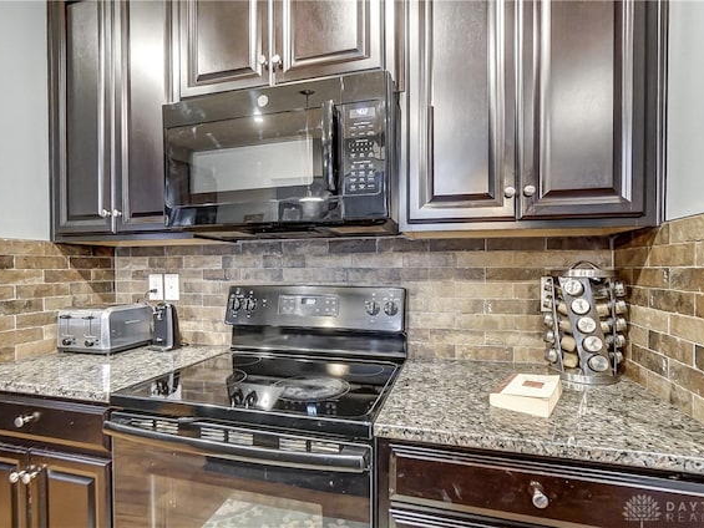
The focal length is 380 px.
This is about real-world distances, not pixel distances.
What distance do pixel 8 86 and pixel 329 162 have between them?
4.45ft

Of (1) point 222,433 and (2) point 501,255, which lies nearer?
(1) point 222,433

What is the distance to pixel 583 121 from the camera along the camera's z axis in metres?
1.07

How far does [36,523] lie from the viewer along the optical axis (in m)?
1.21

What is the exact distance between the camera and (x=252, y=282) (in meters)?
1.76

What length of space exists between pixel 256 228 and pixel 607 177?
1.09 m

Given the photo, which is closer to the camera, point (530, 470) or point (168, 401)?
point (530, 470)

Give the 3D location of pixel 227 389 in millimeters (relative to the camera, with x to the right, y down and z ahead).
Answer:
(-384, 387, 1201)

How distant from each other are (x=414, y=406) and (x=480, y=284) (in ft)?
2.09

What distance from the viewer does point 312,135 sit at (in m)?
1.17

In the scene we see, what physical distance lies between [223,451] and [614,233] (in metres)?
1.39

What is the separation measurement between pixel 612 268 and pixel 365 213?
0.92 m

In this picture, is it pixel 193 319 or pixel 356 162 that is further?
pixel 193 319

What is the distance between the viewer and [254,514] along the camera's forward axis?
0.99m

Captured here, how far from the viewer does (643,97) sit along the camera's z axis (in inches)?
40.6

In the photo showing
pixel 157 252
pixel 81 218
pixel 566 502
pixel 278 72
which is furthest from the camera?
pixel 157 252

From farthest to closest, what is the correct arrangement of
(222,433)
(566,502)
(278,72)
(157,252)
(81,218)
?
(157,252), (81,218), (278,72), (222,433), (566,502)

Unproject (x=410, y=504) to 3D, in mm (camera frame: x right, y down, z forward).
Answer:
(135, 552, 877)

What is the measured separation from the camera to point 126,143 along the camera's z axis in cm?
153

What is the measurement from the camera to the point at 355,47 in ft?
4.06

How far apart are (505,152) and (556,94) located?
21 cm

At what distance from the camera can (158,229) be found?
4.95 ft

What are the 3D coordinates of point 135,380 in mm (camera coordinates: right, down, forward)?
(-704, 379, 1272)
